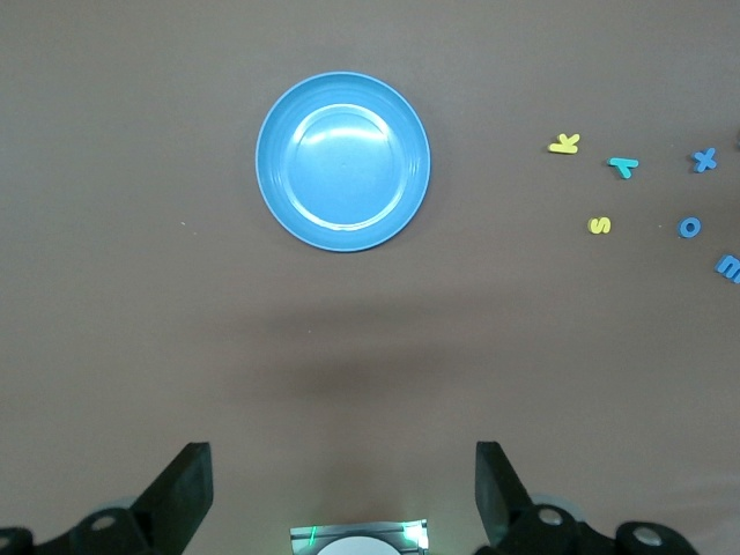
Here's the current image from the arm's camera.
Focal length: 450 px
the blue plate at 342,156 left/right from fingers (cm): left: 2.6
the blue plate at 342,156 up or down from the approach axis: up
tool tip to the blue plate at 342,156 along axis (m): 0.371
